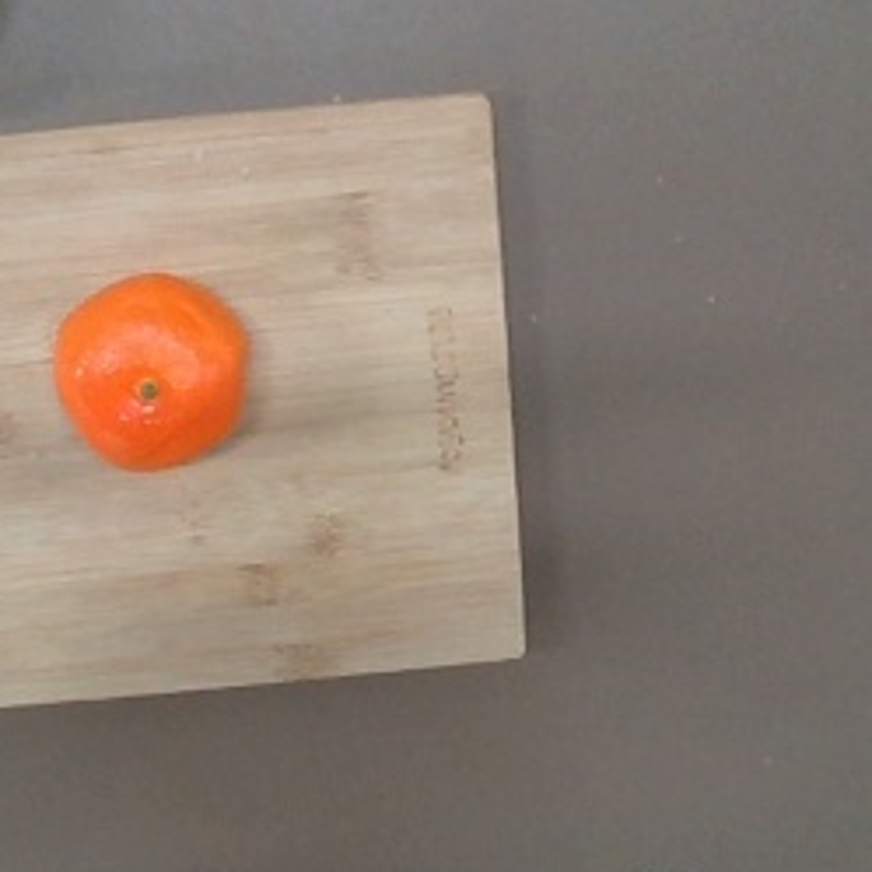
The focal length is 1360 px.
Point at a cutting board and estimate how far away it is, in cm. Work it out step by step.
Location: (348, 544)
Opposite edges: (88, 127), (139, 692)
Apparent size = √((139 − 88)² + (692 − 127)²) = 567 px
Real size ≈ 23.6 cm
Distance from the camera = focal length × real size ÷ apparent size = 1360 × 23.6 ÷ 567 = 56.6 cm
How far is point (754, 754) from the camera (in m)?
0.605
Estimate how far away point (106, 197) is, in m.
0.537
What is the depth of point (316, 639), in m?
0.577
